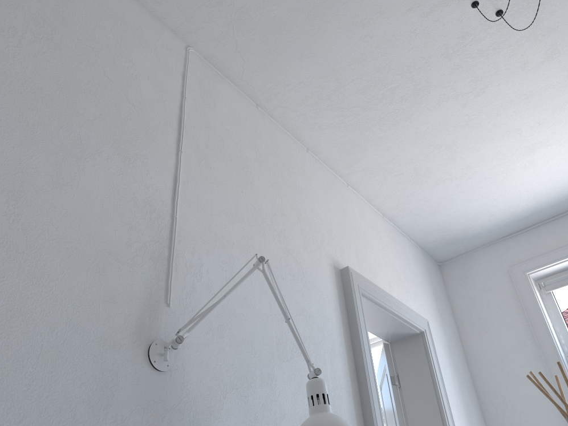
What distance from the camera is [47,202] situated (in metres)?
1.39

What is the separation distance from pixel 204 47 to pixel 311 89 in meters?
0.59

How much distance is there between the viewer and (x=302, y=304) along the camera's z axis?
222 centimetres

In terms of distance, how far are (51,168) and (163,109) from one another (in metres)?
0.66

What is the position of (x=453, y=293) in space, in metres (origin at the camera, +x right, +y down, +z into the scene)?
(1.34, 0.64, 4.00)

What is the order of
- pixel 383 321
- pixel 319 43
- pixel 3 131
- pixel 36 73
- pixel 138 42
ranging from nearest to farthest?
1. pixel 3 131
2. pixel 36 73
3. pixel 138 42
4. pixel 319 43
5. pixel 383 321

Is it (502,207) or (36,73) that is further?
(502,207)

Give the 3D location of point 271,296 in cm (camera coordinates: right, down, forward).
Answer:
(-5, 34, 205)

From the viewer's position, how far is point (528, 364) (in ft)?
11.2

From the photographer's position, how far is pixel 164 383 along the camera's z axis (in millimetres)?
1440

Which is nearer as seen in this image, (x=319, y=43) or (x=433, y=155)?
(x=319, y=43)

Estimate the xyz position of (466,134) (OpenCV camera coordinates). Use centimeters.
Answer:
(108, -47, 300)

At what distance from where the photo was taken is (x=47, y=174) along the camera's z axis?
1430 millimetres

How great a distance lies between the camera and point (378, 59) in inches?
99.7

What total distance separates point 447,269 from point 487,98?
1.74 meters

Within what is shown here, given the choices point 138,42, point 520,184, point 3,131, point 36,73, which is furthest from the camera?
point 520,184

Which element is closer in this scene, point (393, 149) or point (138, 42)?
point (138, 42)

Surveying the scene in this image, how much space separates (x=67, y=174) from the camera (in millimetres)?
1485

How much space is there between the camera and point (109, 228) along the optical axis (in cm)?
153

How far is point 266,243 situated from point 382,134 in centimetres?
116

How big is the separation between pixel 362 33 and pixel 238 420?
1790 mm

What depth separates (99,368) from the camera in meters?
1.30

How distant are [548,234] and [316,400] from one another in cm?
289
